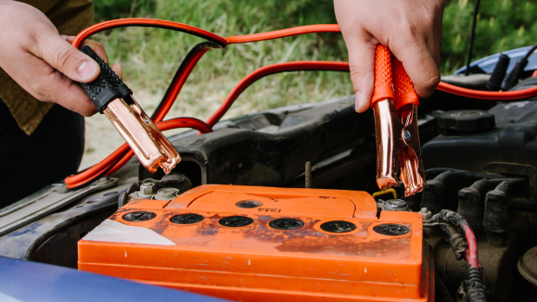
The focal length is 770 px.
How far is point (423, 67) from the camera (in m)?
0.607
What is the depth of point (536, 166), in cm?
73.6
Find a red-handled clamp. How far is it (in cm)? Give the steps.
Location: (395, 125)
Edge pixels: (385, 46), (407, 195)
Size in pixels = sqrt((407 - 385)^2 + (195 - 46)^2) = 151 px
Actual size: about 11.6 cm
Depth = focal length * actual size / size in pixels = 770 * 11.6 / 151 = 59.2 cm
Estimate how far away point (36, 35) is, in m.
0.627
